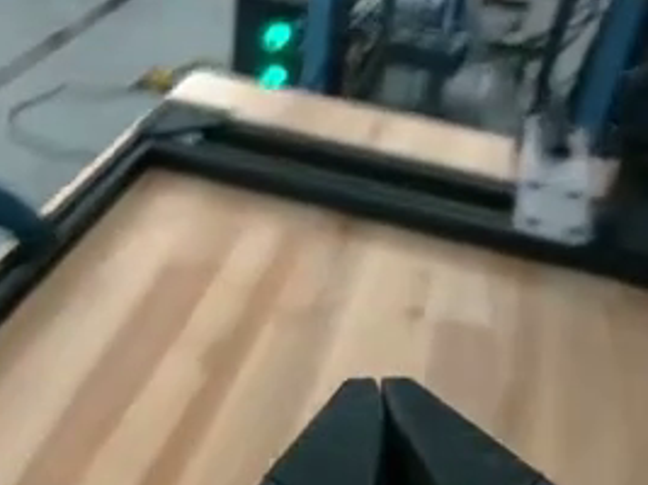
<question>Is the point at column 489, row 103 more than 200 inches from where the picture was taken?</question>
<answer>nope</answer>
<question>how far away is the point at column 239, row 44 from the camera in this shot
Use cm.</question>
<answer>215.8</answer>
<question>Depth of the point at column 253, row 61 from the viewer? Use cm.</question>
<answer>216.8</answer>
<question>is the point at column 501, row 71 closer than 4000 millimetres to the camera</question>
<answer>yep</answer>
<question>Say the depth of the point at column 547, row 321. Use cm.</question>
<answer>51.3</answer>
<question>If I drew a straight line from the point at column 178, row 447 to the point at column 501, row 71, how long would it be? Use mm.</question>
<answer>2399</answer>
